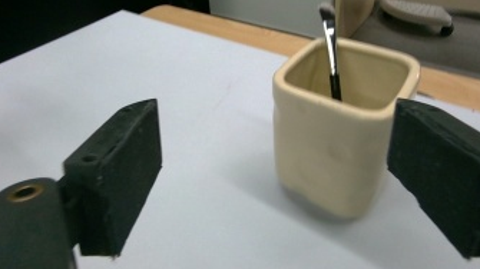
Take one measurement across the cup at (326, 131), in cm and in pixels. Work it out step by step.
Real span ≈ 12.4 cm
Edges: (303, 196), (359, 43)
Apparent span = √((359 - 303)² + (196 - 43)²) = 163 px
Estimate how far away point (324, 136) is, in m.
0.191
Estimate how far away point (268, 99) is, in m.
0.361
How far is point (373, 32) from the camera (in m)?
1.764
